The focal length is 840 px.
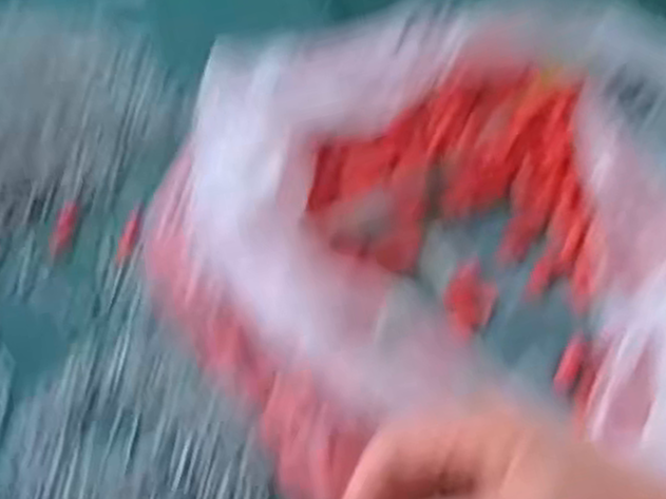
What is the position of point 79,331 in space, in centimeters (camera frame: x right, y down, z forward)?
(-16.0, 5.2, 52.6)

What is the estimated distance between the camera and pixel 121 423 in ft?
1.62

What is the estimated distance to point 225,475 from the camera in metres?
0.48

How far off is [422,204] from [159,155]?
0.615 ft

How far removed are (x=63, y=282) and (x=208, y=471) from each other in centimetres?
16.0

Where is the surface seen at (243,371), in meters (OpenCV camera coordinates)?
(-0.053, 0.071, 0.492)

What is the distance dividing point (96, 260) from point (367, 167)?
0.19 metres

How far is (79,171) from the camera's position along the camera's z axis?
0.58 meters

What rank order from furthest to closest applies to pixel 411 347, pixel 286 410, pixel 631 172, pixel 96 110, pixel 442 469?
pixel 96 110, pixel 631 172, pixel 286 410, pixel 411 347, pixel 442 469

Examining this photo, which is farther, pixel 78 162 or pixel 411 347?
pixel 78 162

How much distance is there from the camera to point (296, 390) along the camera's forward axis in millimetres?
479

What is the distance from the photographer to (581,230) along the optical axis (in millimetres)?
554

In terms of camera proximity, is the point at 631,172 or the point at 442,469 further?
the point at 631,172

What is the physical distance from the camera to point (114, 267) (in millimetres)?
547

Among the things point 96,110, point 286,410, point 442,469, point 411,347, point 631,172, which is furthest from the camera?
point 96,110

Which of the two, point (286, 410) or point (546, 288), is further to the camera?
point (546, 288)

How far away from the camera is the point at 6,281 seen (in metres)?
0.54

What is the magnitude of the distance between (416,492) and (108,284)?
0.970ft

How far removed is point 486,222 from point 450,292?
5.9cm

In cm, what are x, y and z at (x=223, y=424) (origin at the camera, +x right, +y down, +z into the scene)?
(-6.4, 10.1, 49.1)

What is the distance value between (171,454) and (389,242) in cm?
19.2

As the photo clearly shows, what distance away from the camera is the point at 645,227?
0.53 metres

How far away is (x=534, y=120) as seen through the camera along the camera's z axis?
1.936ft
